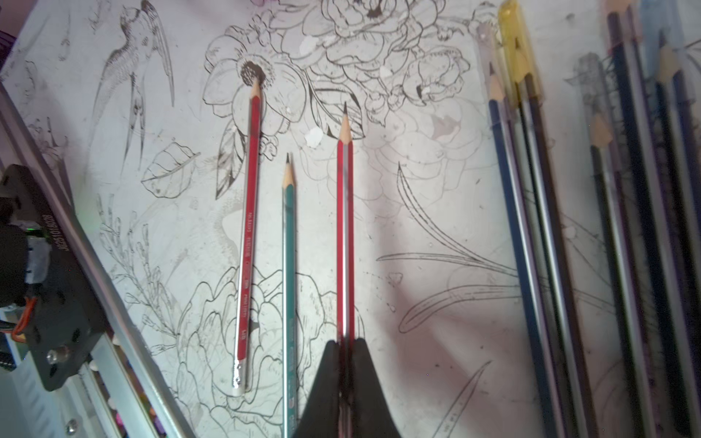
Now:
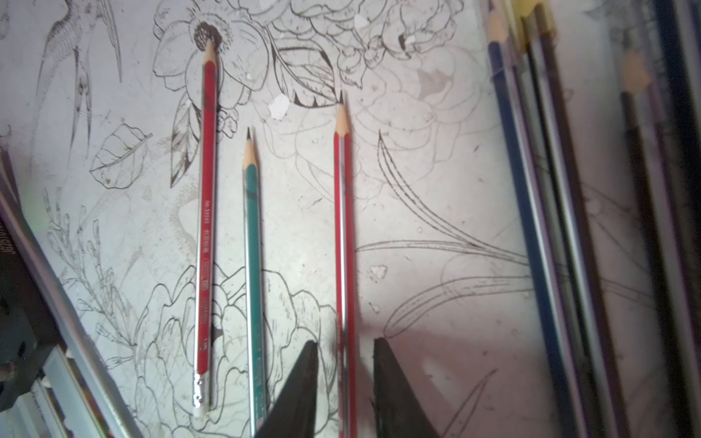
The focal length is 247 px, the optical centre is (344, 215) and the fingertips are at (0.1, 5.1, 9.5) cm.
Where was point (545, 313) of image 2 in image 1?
[530, 315]
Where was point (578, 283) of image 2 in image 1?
[556, 293]
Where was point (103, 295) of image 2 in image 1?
[150, 290]
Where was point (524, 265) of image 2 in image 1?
[514, 276]
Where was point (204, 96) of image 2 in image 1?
[250, 124]
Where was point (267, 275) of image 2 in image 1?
[300, 277]
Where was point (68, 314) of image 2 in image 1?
[116, 306]
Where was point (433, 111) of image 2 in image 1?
[444, 149]
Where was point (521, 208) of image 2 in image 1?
[512, 231]
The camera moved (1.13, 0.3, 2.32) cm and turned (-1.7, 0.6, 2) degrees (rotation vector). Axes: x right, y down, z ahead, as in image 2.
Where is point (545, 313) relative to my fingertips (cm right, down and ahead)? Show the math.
Same point in image 1: (530, 315)
Lens distortion: small
Corrected for the turn = (530, 315) rotated by (1.7, -0.6, -2) degrees = (527, 299)
Shift in x = 527 − 545 = -18 px
Pixels from centre = 527 − 344 = 183 px
Depth = (focal length × move right − pixels from centre × move ahead) / shift = (247 × 1.13 − 183 × 2.32) / (-18) = (279.11 − 424.56) / (-18) = -145.45 / (-18) = 8.1 cm
Right of the camera ≈ 6.6 cm
Down from the camera ≈ 3.0 cm
Offset = (right, down, depth) − fingertips = (6.6, 3.0, 8.1) − (0.1, 5.1, 9.5) = (6.5, -2.1, -1.4) cm
Would the fingertips close on that exact spot? no
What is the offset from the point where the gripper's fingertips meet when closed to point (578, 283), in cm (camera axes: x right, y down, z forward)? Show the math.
Same point in image 1: (556, 293)
Lens distortion: small
Corrected for the turn = (556, 293) rotated by (1.7, -0.6, -2) degrees = (552, 277)
Shift in x = 552 − 578 = -26 px
Pixels from centre = 552 − 344 = 208 px
Depth = (focal length × move right − pixels from centre × move ahead) / shift = (247 × 1.13 − 208 × 2.32) / (-26) = (279.11 − 482.56) / (-26) = -203.45 / (-26) = 7.8 cm
Right of the camera ≈ 7.5 cm
Down from the camera ≈ 2.0 cm
Offset = (right, down, depth) − fingertips = (7.5, 2.0, 7.8) − (0.1, 5.1, 9.5) = (7.4, -3.1, -1.7) cm
Would the fingertips close on that exact spot? no
